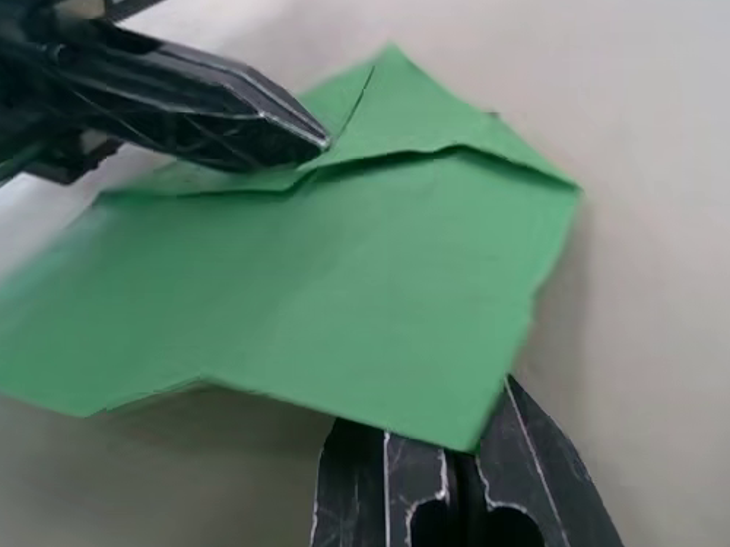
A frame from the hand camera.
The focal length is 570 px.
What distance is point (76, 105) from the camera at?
The range from the camera to point (76, 105) is 15.1 cm.
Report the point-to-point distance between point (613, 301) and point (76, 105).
distance from point (613, 301) to point (76, 105) is roughly 13.9 cm
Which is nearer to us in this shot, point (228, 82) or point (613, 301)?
Measured from the camera, the closer of point (228, 82) and point (613, 301) is point (613, 301).
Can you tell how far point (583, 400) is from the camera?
From the viewpoint of this photo, point (583, 400) is 9.7 cm away.
